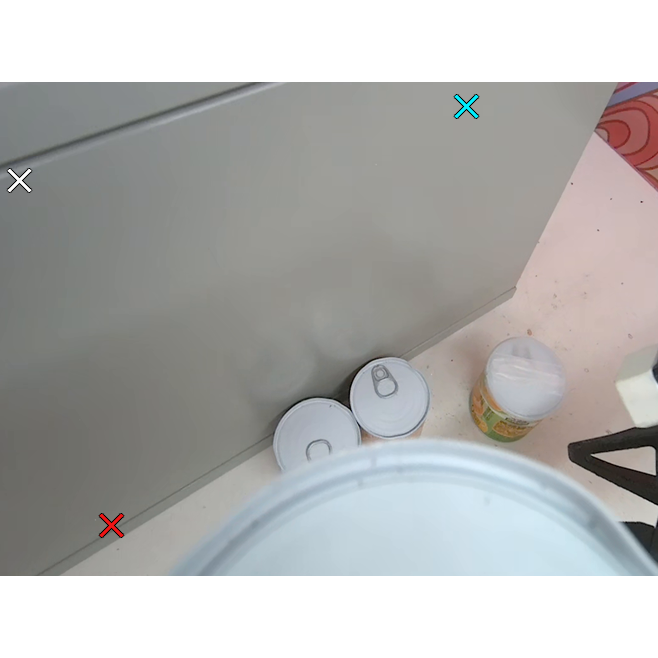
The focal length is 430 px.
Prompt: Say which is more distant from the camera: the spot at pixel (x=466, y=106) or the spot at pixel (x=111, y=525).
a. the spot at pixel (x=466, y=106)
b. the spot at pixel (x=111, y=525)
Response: b

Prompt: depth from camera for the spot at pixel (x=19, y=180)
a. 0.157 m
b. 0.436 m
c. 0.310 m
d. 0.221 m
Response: a

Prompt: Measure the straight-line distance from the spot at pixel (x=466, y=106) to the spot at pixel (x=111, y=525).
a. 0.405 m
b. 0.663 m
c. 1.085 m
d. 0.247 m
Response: a

